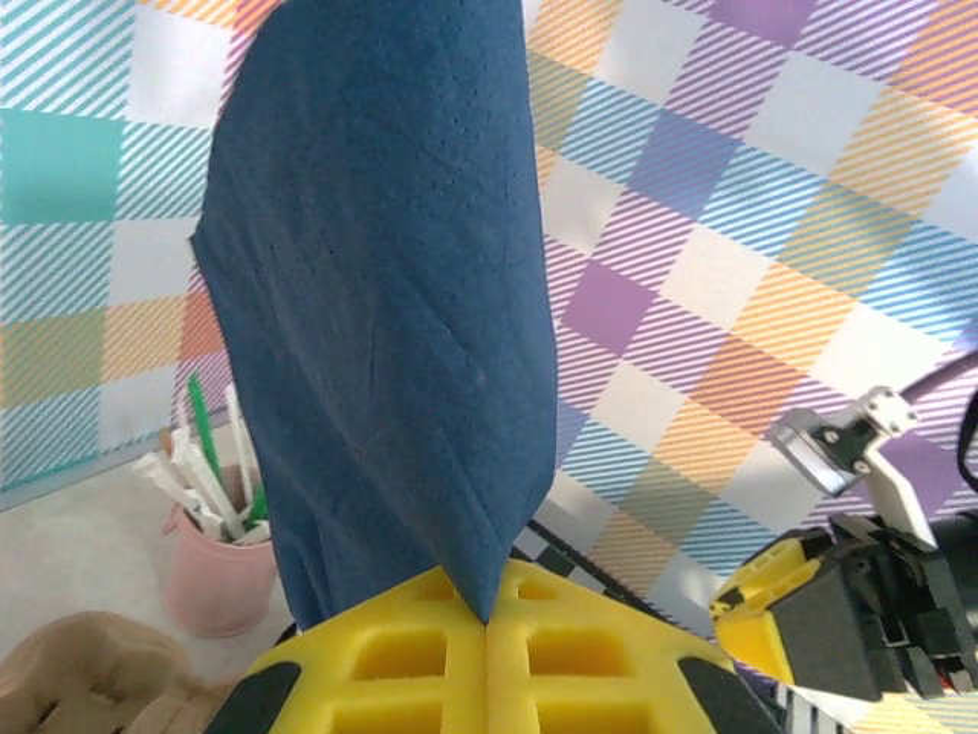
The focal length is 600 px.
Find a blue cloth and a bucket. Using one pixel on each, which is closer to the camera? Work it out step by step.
Blue cloth: at (369, 240), depth: about 7.5 cm
Bucket: at (219, 584), depth: about 47.5 cm
Depths: 7.5 < 47.5
Closer to the camera: blue cloth
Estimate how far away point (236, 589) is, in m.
0.483
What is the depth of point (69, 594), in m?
0.492
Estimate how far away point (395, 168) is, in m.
0.072
